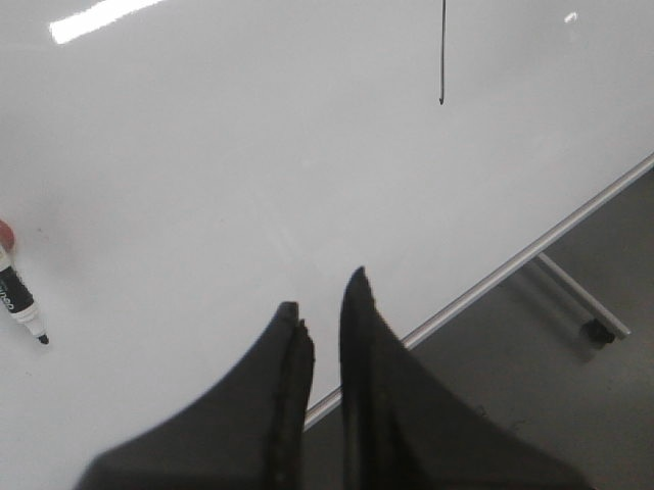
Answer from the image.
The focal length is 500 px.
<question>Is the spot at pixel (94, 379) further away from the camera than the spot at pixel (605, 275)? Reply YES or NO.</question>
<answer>NO</answer>
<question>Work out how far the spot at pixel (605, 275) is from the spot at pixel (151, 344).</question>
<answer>1262 mm</answer>
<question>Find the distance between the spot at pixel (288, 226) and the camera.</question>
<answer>402 mm</answer>
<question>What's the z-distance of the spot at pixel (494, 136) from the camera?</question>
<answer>478 mm</answer>
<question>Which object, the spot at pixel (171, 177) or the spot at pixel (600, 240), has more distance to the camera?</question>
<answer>the spot at pixel (600, 240)</answer>
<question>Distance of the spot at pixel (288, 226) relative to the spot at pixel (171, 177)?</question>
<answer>100 mm</answer>
